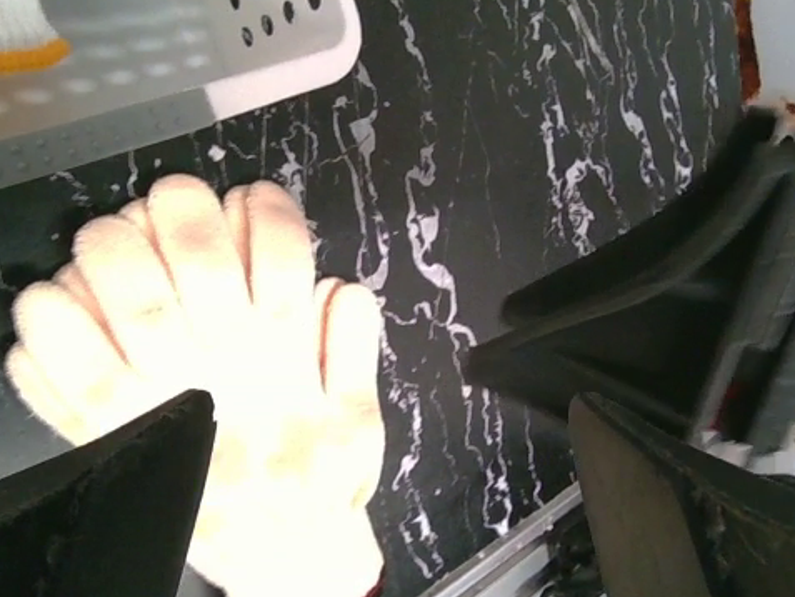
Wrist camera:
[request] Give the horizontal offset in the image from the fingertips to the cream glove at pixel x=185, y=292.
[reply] Left by 86 mm
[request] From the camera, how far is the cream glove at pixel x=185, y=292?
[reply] 270 mm
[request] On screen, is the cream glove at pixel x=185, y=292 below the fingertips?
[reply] No
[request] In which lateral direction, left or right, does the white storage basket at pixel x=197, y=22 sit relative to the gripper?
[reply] Left
